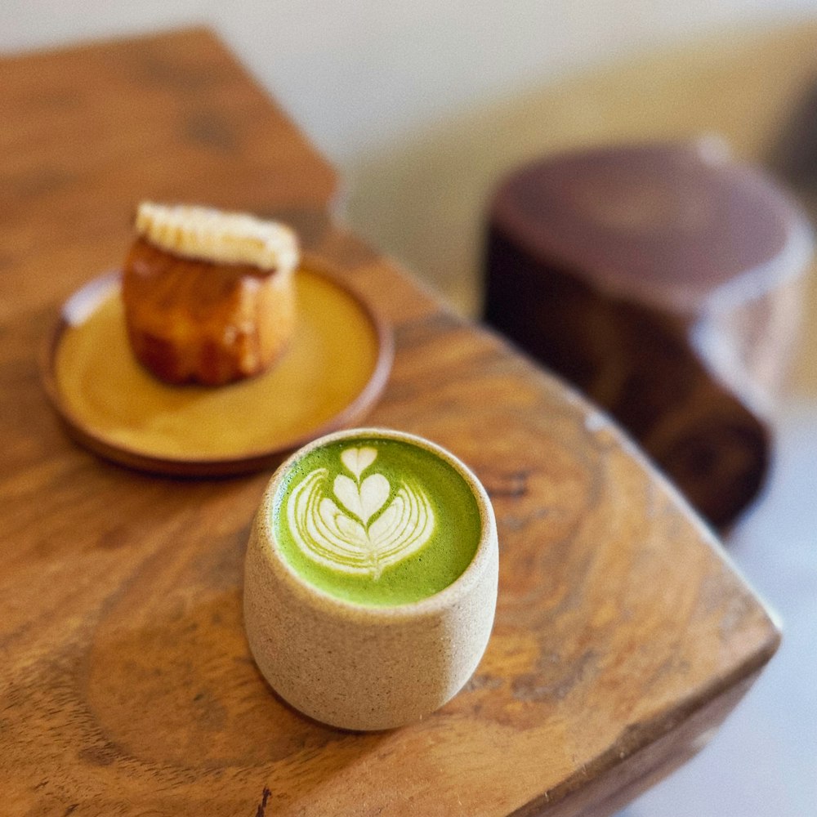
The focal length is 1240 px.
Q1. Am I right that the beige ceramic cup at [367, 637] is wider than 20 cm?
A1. No

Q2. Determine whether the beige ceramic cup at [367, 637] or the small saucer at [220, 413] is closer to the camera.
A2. The beige ceramic cup

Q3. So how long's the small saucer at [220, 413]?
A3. Around 14.7 cm

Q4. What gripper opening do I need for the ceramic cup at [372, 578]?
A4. Around 8.3 cm

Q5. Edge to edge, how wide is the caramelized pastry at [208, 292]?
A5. Around 7.2 cm

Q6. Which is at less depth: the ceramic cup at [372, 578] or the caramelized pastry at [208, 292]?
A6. The ceramic cup

